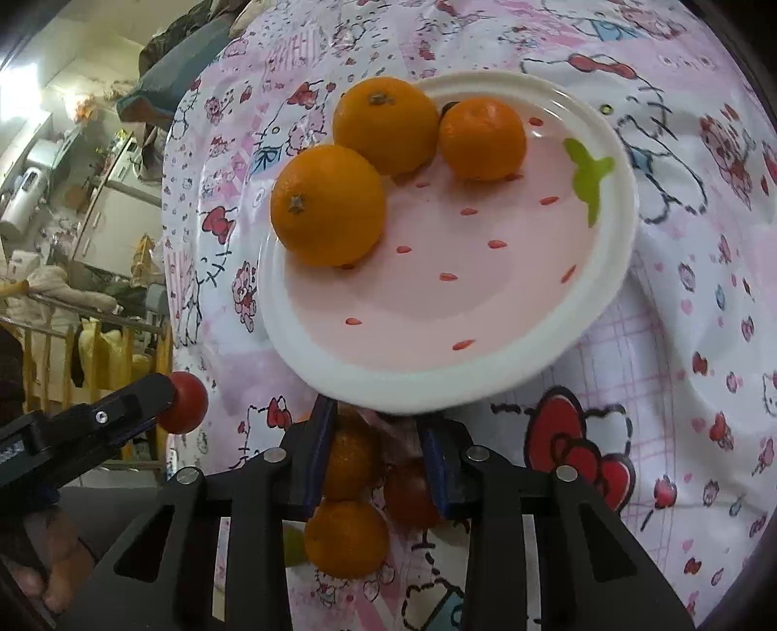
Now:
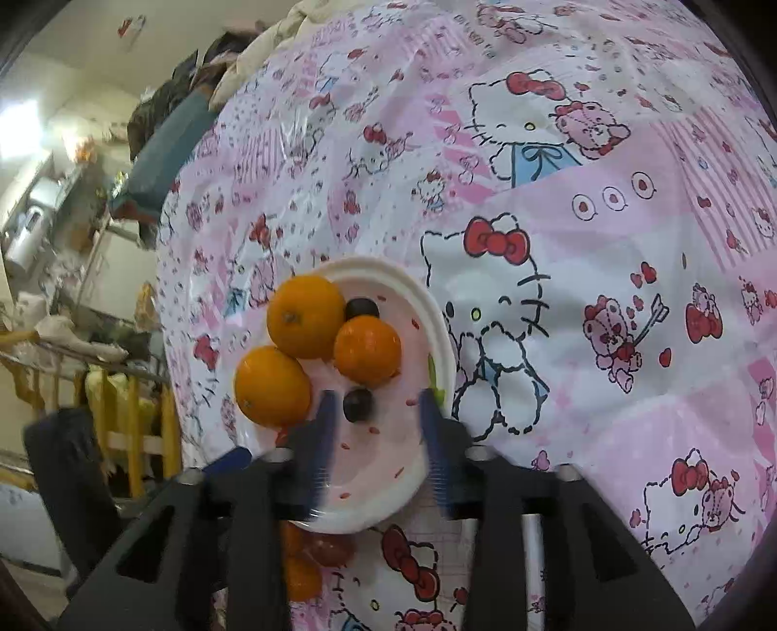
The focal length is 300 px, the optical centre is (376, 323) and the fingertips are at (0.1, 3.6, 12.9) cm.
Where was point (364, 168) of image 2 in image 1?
[438, 28]
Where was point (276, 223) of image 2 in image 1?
[324, 83]
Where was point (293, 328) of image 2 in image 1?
[383, 108]
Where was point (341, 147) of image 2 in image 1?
[405, 18]
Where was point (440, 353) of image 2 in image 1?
[589, 127]
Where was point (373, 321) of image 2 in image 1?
[493, 102]
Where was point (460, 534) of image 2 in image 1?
[665, 375]
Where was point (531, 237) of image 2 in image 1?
[634, 69]
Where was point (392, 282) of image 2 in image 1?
[499, 88]
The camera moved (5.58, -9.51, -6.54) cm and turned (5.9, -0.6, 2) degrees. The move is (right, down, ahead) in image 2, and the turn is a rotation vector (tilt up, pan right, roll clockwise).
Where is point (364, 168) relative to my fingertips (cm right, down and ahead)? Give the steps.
Same point in image 1: (438, 28)
Lens distortion: too large to triangulate
Depth ≈ 24.5 cm
Right of the camera ≈ -1.0 cm
Down from the camera ≈ -14.0 cm
Offset = (right, down, depth) - fingertips = (-1.0, -14.0, 24.5) - (0.1, 3.6, 12.9) = (-1.1, -17.6, 11.6) cm
Is that point where the fingertips would close? no
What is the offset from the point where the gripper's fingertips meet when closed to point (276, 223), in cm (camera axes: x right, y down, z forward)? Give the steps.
Same point in image 1: (324, 83)
Lens distortion: too large to triangulate
Depth ≈ 30.6 cm
Right of the camera ≈ -11.1 cm
Down from the camera ≈ -11.1 cm
Offset = (right, down, depth) - fingertips = (-11.1, -11.1, 30.6) - (0.1, 3.6, 12.9) = (-11.2, -14.7, 17.7) cm
Is that point where the fingertips would close? no
